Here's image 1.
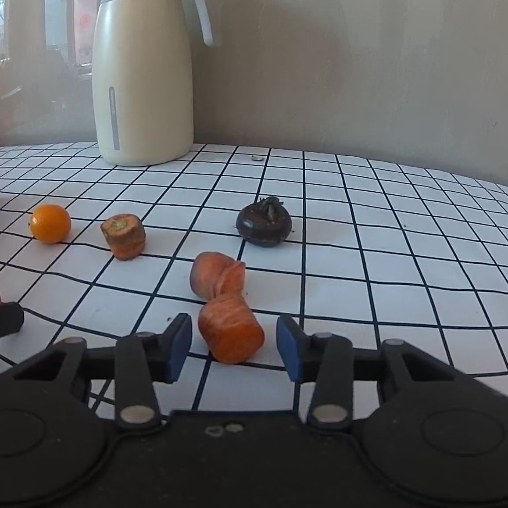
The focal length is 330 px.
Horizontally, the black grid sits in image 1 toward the right.
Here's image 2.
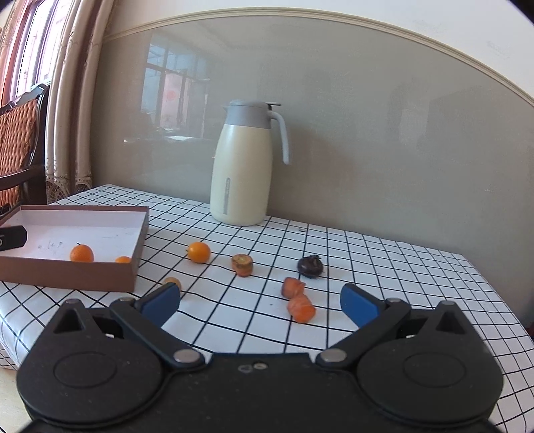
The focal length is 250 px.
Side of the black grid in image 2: right.
